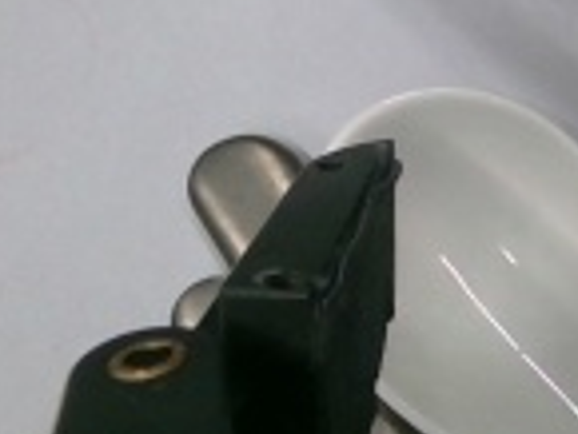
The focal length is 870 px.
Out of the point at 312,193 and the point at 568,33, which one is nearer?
the point at 312,193

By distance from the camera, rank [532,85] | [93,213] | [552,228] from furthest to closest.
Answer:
1. [93,213]
2. [532,85]
3. [552,228]

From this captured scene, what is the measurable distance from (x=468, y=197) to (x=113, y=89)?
75mm

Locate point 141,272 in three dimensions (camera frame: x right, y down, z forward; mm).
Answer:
(-22, 9, 149)

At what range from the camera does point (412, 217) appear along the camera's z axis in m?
0.122

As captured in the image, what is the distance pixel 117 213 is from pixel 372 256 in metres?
0.078

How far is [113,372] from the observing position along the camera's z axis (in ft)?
0.226

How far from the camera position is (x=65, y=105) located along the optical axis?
6.60 inches

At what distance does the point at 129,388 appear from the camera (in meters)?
0.066

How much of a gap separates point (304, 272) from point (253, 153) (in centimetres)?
7.4

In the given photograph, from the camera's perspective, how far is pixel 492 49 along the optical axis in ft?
0.465

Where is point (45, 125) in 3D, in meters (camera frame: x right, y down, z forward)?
(-0.042, -0.017, 0.168)

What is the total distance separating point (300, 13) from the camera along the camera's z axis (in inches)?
6.22

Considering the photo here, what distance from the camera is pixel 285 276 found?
2.87 inches

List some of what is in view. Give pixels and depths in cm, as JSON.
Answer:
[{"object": "white ceramic spoon", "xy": [536, 324], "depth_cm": 10.5}]

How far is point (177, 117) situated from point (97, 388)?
0.315ft

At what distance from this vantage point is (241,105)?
0.155 metres

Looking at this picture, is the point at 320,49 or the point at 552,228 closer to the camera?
the point at 552,228
